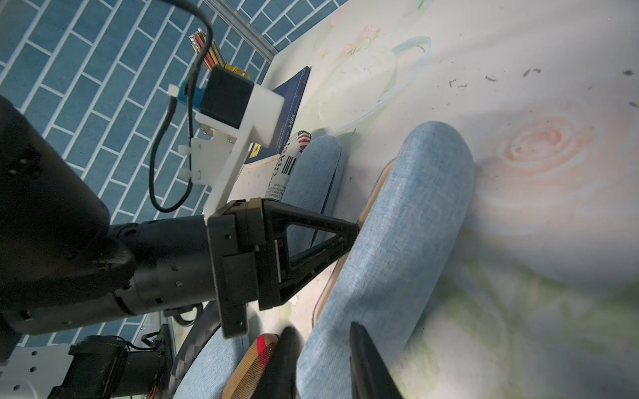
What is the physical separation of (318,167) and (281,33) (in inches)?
22.95

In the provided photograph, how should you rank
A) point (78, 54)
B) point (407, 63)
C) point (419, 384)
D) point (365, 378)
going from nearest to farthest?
point (365, 378) → point (419, 384) → point (407, 63) → point (78, 54)

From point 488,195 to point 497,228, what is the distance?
2.2cm

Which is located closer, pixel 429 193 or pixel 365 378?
pixel 365 378

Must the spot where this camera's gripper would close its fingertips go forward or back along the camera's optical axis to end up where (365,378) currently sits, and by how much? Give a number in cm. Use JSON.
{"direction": "back", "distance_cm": 2.9}

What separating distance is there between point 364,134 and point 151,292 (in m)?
0.234

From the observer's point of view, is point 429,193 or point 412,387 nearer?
point 429,193

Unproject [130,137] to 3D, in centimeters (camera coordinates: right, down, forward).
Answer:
(-48.6, -16.2, 57.0)

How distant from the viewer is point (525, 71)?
0.162 m

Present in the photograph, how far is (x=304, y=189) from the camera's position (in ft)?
0.771

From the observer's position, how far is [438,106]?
204 mm

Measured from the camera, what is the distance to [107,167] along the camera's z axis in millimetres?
553

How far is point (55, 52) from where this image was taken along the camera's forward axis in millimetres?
477

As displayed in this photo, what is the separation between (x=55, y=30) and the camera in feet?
1.553

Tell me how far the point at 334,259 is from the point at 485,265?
95 mm

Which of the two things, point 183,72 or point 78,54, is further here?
point 183,72

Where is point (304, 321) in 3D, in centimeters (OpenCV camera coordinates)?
(-1.8, 10.7, 22.4)

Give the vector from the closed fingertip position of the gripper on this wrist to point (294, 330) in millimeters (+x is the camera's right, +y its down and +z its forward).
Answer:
(-28, 67, 133)

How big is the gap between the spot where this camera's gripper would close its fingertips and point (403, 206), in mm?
67

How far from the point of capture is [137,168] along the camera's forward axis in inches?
23.12

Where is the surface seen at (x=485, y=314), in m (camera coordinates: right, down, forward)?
(0.094, 0.058, 0.129)

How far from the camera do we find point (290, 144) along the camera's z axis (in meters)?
0.303

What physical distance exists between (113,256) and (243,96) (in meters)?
0.109

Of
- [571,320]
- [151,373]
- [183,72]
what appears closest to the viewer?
[571,320]

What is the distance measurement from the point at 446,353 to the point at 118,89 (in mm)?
779

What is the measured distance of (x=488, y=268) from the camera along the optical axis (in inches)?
5.35

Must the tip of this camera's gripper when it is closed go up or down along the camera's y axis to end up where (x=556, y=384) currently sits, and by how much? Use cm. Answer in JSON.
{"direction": "down", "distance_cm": 2.6}
